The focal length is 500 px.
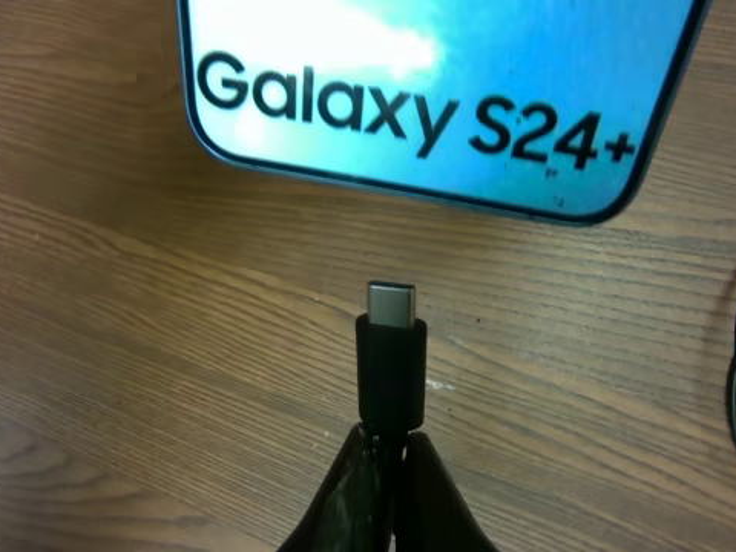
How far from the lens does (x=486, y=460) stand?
0.978ft

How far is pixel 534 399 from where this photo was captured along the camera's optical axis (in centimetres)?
29.6

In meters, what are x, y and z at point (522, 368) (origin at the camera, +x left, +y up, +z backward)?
(-0.095, -0.057, -0.300)

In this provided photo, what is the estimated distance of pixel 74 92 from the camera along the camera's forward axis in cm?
40.9

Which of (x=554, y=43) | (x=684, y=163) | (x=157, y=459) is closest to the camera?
(x=554, y=43)

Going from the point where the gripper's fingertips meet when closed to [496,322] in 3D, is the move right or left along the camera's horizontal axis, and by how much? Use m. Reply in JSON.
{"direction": "right", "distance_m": 0.074}

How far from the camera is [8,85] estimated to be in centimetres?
42.6

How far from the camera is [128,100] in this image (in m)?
0.40

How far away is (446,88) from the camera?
7.1cm

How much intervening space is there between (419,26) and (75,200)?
1.307 ft

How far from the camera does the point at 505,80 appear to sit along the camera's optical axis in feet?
0.23

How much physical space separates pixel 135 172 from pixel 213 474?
0.23 metres

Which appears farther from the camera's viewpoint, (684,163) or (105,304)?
(105,304)

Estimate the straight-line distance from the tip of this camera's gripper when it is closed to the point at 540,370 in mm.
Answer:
227

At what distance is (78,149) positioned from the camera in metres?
0.40

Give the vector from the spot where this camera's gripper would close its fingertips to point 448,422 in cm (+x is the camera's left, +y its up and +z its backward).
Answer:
(-4.4, -5.6, -21.2)

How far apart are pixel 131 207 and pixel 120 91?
9.7cm

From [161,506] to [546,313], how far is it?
286 millimetres

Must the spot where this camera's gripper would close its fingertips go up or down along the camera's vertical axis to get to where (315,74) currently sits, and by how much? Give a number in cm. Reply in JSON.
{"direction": "up", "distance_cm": 6.5}

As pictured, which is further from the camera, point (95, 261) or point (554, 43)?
point (95, 261)

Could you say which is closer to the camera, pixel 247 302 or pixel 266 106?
pixel 266 106

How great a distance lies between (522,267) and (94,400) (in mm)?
313

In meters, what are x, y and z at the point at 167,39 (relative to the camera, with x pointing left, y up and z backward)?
(0.155, 0.185, -0.396)

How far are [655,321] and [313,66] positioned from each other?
283 millimetres

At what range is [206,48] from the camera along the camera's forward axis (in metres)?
0.08

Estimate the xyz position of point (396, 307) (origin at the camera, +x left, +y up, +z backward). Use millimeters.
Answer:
(-5, -5, -83)

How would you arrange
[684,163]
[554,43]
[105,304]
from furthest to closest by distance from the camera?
1. [105,304]
2. [684,163]
3. [554,43]
